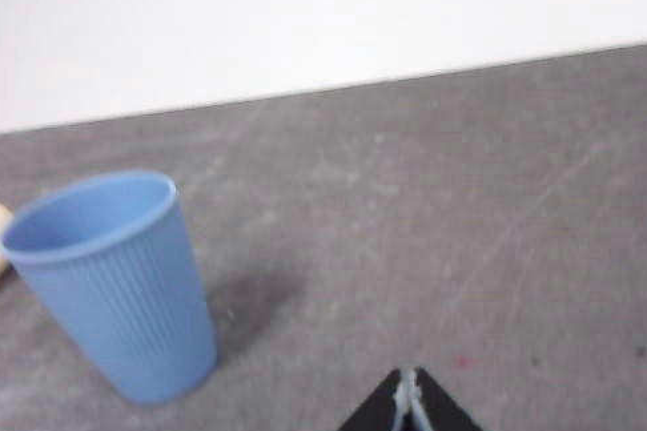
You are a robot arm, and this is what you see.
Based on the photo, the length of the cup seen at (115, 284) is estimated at 11.8 centimeters.
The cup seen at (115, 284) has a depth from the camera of 25.7 centimeters.
